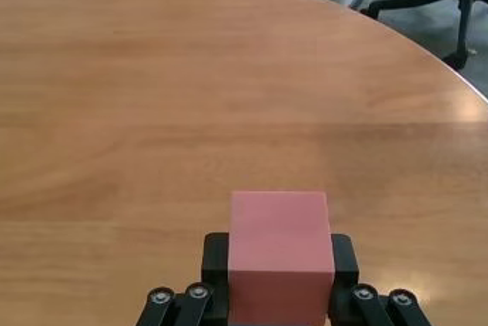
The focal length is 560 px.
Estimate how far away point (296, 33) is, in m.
0.430
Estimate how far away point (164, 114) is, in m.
0.357
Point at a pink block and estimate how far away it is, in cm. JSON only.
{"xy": [282, 254], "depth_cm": 15.2}
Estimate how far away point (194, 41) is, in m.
0.423
